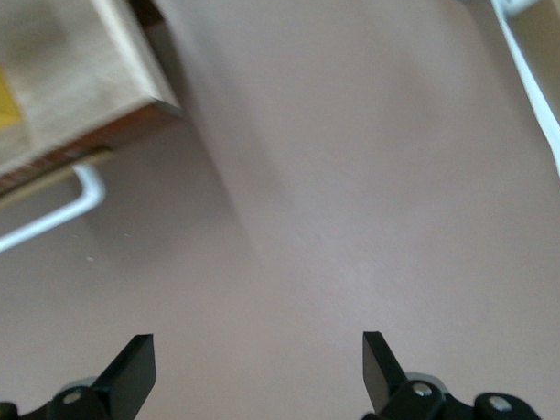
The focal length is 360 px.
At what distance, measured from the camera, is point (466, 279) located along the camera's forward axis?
0.441 meters

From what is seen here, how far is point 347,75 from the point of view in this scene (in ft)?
1.338

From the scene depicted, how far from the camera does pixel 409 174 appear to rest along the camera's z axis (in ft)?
1.390

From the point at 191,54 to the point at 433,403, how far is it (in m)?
0.408

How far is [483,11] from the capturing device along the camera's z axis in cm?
40.2

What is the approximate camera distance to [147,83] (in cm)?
24.2

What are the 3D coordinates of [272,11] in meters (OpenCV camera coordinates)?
(-0.009, -0.225, 0.398)

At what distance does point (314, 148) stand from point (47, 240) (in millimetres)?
340

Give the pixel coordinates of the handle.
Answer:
(51, 219)

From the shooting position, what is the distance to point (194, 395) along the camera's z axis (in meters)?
0.453

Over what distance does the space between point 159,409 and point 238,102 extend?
39.8 cm

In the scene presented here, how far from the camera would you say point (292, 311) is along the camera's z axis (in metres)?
0.442

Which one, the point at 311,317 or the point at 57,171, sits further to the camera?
the point at 311,317

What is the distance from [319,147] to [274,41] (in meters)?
0.131

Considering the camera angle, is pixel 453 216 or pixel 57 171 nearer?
pixel 57 171

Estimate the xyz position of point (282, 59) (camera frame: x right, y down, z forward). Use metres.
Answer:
(0.003, -0.173, 0.404)

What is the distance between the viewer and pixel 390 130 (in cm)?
41.7
